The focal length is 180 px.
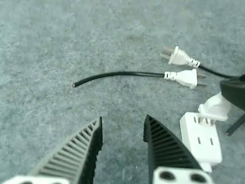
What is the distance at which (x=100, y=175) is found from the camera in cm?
16.8

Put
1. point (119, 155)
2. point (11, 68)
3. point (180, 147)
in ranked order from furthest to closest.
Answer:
point (11, 68), point (119, 155), point (180, 147)

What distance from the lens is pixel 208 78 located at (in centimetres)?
24.4

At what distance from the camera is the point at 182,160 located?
8.7cm

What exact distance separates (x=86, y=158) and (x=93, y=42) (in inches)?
8.21

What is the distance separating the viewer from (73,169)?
82 millimetres

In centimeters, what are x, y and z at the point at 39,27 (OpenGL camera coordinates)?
(-12.5, 9.7, -27.4)

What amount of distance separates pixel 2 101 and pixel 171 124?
18.8 centimetres

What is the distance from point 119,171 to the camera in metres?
0.171

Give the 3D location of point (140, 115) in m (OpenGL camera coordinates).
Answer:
(0.020, -0.026, -0.206)

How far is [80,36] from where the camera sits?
271 mm

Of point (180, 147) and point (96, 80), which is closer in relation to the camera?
point (180, 147)

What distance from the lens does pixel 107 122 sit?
7.76 inches

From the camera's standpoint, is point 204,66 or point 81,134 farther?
point 204,66

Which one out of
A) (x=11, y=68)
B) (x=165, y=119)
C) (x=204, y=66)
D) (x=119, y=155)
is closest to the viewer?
(x=119, y=155)

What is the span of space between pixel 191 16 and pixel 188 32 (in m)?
0.047

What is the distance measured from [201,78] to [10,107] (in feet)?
0.767

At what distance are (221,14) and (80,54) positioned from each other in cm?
26.7

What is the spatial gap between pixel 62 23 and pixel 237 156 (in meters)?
0.290

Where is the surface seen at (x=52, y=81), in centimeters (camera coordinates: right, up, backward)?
(-8.5, 1.3, -22.2)

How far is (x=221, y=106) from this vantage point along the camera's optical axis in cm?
16.2

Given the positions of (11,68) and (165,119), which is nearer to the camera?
(165,119)

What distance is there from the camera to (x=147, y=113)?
207 mm
